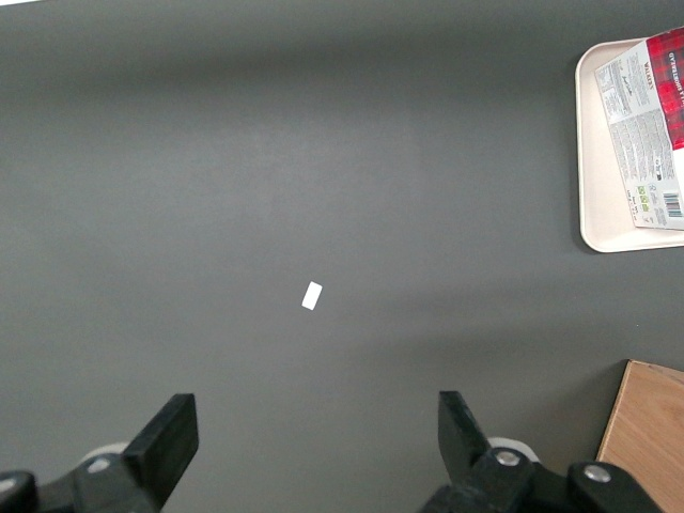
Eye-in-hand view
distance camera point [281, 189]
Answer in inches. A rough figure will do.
I'd say 22 in.
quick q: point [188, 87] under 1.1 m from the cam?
yes
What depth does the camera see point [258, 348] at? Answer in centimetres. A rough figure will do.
Looks like 58 cm.
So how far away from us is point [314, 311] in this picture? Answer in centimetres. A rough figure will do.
The camera is 57 cm from point [314, 311].
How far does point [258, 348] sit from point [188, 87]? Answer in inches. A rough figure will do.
approx 14 in
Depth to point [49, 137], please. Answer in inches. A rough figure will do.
The depth is 22 in.
